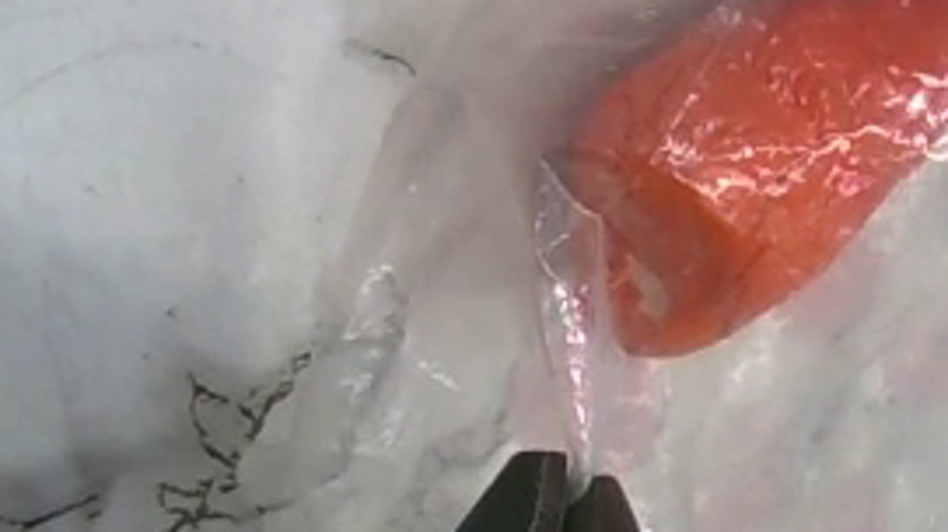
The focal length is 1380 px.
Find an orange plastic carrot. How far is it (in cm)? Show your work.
Position in the image: (750, 145)
Edge pixels: (725, 6), (881, 200)
Span in the image = sqrt((881 - 725)^2 + (200 - 6)^2) = 249 px
Real span ≈ 3.0 cm
Distance from the camera = focal length * real span / span in the image = 1380 * 3.0 / 249 = 16.6 cm
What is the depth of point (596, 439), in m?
0.183
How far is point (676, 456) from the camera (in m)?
0.193
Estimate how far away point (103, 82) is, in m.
0.141
